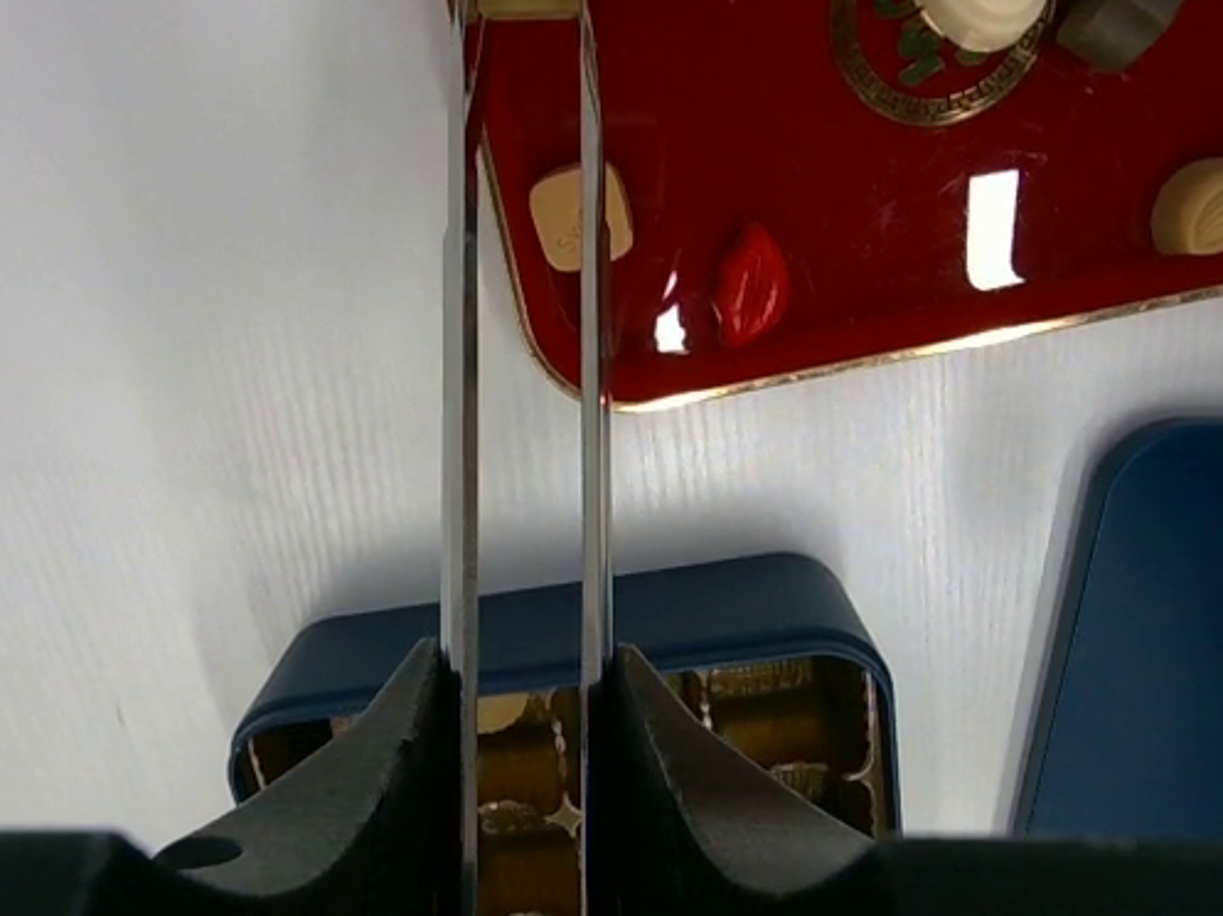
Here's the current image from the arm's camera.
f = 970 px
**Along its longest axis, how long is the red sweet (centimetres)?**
The span of the red sweet along its longest direction is 3.1 cm.

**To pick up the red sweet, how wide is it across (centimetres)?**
To grasp the red sweet, the gripper must open about 1.9 cm.

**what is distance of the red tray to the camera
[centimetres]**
Measured from the camera, the red tray is 25.2 cm away.

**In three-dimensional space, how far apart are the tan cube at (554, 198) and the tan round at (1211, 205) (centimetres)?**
The distance from the tan cube at (554, 198) to the tan round at (1211, 205) is 16.5 cm.

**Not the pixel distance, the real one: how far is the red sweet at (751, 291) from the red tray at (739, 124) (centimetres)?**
In the real scene, the red sweet at (751, 291) and the red tray at (739, 124) are separated by 4.3 cm, point to point.

